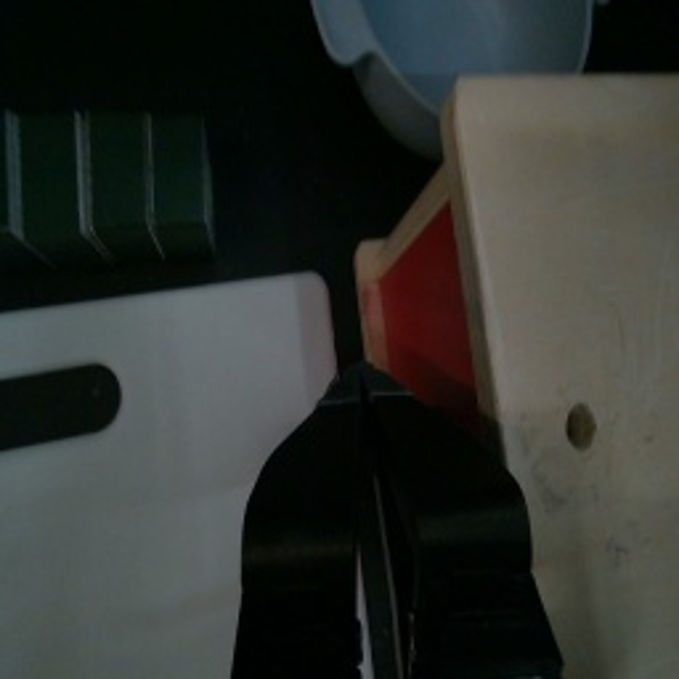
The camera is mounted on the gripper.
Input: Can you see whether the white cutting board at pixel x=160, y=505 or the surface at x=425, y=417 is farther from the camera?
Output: The white cutting board at pixel x=160, y=505
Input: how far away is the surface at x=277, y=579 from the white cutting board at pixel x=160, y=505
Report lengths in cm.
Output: 14.6 cm
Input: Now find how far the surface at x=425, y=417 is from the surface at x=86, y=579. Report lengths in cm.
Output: 16.9 cm
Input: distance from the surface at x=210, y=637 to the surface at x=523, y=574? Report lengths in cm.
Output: 16.7 cm
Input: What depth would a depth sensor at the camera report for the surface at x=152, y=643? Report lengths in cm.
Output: 18.5 cm
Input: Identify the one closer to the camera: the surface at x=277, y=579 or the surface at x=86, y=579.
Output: The surface at x=277, y=579
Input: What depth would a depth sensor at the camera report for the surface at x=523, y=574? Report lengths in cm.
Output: 7.0 cm
